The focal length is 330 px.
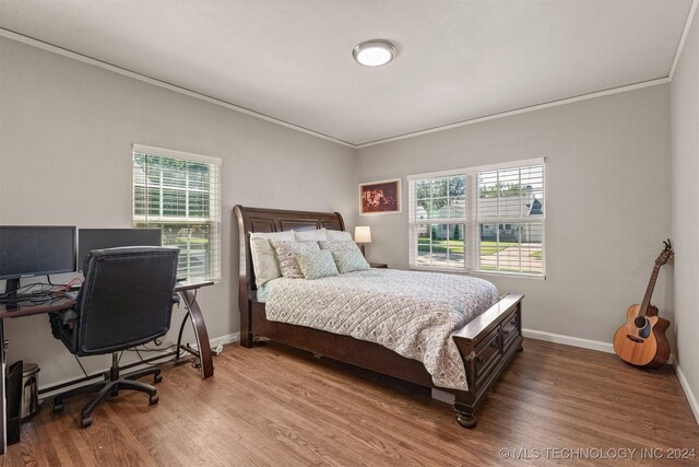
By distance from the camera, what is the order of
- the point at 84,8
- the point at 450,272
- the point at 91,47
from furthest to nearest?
the point at 450,272, the point at 91,47, the point at 84,8

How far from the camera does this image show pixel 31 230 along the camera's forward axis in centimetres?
214

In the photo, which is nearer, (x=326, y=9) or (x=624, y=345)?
(x=326, y=9)

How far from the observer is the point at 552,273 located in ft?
11.6

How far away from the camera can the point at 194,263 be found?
11.0 ft

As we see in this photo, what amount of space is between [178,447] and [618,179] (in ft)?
13.6

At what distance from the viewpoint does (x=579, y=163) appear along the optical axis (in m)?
3.37

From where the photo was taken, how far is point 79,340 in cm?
197

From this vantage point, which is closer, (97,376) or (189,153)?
(97,376)

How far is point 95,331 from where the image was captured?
2.00 meters

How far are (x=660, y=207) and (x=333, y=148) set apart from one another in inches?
149

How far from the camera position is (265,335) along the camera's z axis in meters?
3.31

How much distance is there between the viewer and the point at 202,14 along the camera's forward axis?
211 cm

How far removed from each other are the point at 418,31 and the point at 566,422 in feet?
8.94

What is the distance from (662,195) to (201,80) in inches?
170

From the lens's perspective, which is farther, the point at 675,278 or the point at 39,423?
the point at 675,278

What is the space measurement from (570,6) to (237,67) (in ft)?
7.98

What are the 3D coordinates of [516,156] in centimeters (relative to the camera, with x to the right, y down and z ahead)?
(190, -87, 375)

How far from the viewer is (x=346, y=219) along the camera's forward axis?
16.8ft

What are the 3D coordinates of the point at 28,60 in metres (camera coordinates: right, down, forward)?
(-2.30, -1.24, 2.37)

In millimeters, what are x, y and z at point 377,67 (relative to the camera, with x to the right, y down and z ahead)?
(235, -1398, 2775)

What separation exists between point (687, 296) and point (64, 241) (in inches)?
174

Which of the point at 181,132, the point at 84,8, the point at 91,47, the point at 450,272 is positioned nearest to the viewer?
the point at 84,8
